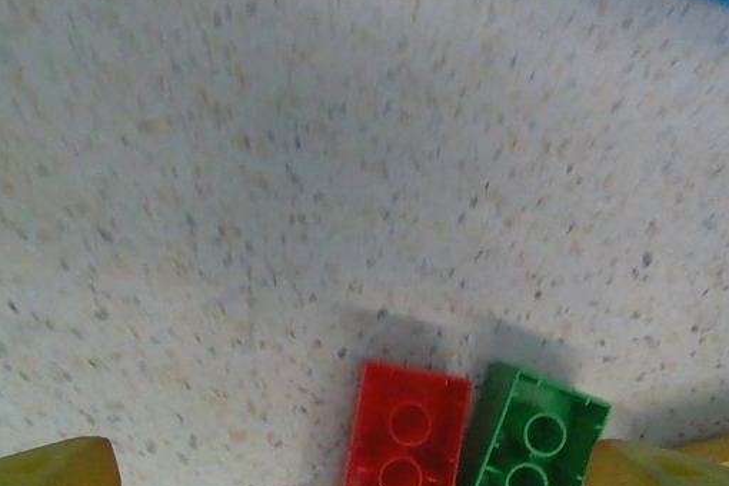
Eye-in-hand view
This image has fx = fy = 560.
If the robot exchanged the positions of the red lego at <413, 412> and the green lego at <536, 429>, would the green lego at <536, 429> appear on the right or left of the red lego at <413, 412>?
Left.
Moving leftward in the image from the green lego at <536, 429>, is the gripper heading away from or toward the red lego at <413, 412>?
Toward.
